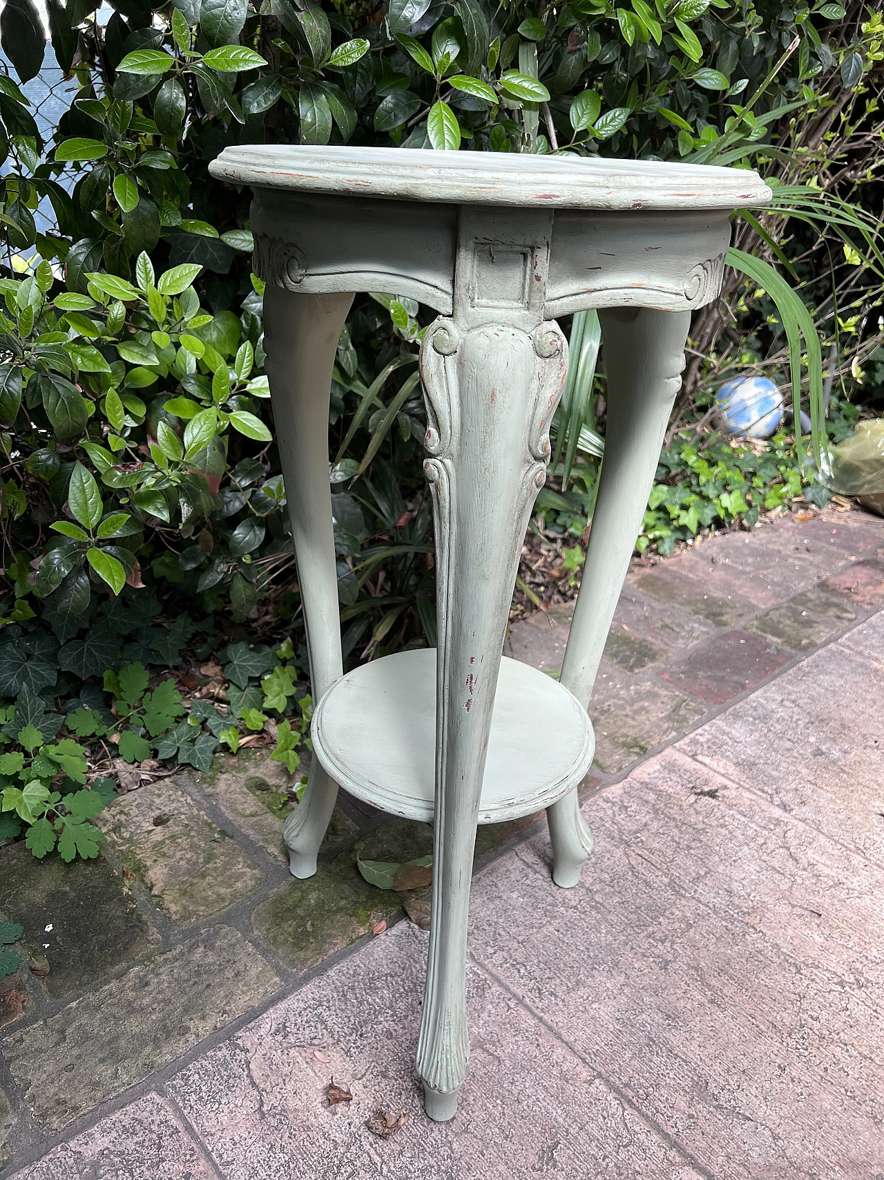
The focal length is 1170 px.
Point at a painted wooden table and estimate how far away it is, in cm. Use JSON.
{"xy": [478, 472], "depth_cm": 89.3}
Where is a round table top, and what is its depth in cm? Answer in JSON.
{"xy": [487, 177], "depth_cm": 81.2}
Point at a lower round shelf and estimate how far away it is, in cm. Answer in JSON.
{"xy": [403, 737], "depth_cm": 119.5}
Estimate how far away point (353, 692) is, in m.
1.274
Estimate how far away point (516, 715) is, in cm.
126.2
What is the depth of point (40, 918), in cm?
125.8
